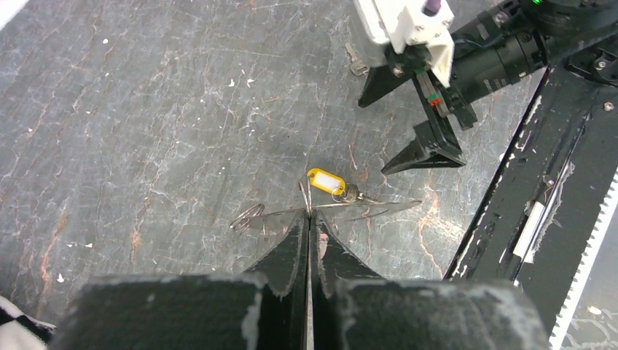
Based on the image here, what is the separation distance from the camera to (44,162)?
15.96 inches

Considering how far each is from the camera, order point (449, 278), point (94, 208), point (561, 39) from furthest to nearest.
point (94, 208), point (449, 278), point (561, 39)

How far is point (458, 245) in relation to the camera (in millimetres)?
360

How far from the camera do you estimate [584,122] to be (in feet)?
1.272

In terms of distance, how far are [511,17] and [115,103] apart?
45.4 centimetres

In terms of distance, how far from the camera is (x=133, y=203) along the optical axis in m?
0.387

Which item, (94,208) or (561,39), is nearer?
(561,39)

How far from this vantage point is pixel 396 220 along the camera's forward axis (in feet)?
1.213

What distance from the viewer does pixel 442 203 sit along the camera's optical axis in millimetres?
373

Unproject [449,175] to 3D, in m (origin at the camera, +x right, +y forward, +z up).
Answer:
(0.164, 0.380, 0.001)

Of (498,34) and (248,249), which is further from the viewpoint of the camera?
(248,249)

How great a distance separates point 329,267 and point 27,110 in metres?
0.534

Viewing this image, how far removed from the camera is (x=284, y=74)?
1.388 feet

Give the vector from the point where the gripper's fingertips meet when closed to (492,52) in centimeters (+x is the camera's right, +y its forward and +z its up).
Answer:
(12.6, 6.8, 10.4)

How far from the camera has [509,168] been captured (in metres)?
0.379

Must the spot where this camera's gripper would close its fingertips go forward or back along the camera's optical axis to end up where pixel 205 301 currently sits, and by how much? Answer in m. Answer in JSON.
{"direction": "back", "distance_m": 0.117}

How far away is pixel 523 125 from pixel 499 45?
0.738ft

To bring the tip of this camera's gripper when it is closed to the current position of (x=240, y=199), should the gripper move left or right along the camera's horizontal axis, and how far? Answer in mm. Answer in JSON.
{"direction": "left", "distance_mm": 87}

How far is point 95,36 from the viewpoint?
1.477 ft

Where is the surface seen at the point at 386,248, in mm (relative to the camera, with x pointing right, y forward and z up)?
(84, 363, -83)

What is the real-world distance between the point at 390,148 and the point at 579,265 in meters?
0.245

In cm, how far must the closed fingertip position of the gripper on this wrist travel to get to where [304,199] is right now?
23.2

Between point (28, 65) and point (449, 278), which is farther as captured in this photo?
point (28, 65)

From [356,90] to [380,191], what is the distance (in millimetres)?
137

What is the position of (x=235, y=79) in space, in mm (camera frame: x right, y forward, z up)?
(-105, 424, 130)

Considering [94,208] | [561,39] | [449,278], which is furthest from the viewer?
[94,208]

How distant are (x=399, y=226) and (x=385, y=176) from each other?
2.44 inches
